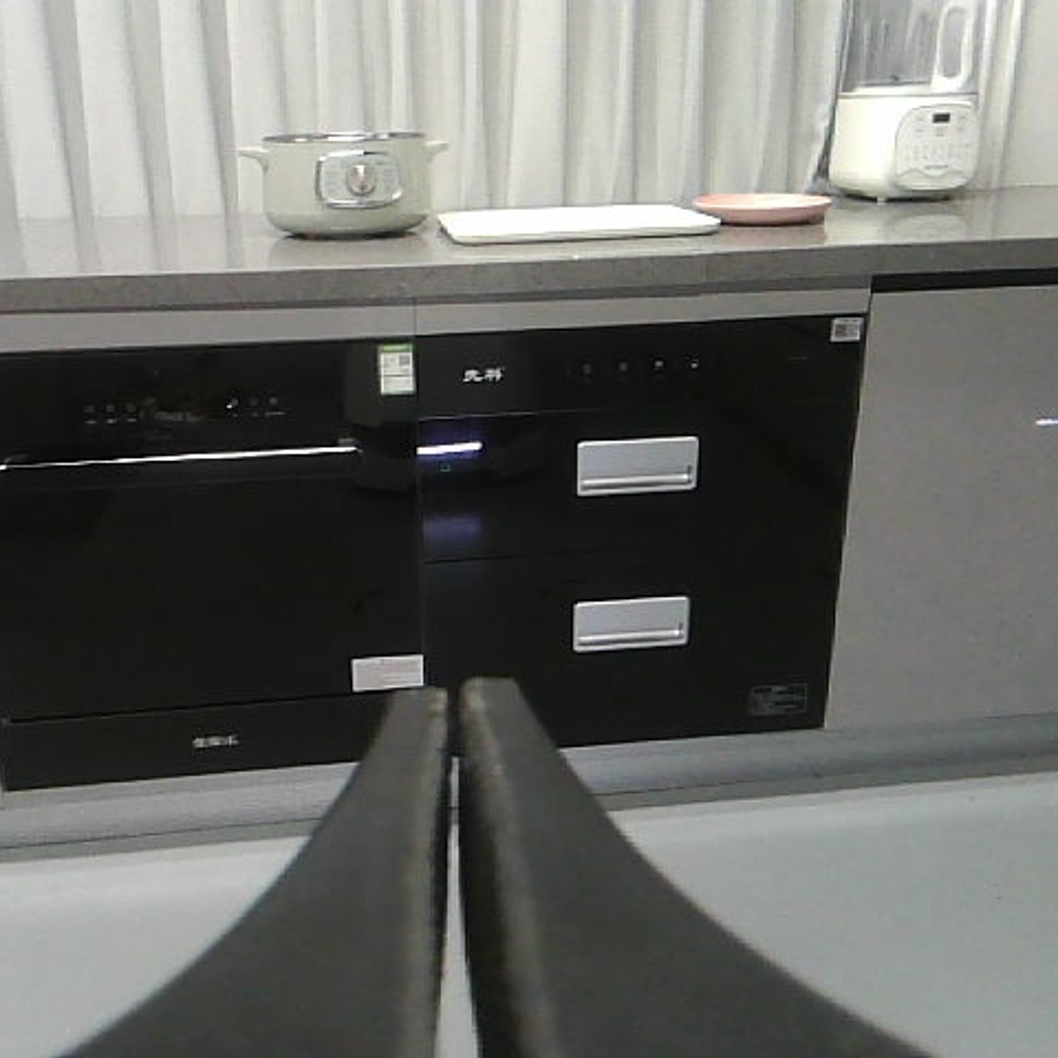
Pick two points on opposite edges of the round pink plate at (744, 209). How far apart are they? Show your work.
Actual size ≈ 17.9 cm
Endpoints: (697, 209), (825, 209)
Size in the image = 825 - 697 = 128 px
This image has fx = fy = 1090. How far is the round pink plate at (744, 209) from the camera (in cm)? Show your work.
Depth = focal length · actual size / size in the image = 1090 · 17.9 / 128 = 152.4 cm
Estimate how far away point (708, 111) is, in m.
1.938
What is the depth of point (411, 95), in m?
1.869
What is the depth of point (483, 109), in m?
1.875
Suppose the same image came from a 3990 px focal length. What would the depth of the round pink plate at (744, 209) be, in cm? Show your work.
Depth = focal length · actual size / size in the image = 3990 · 17.9 / 128 = 558.0 cm
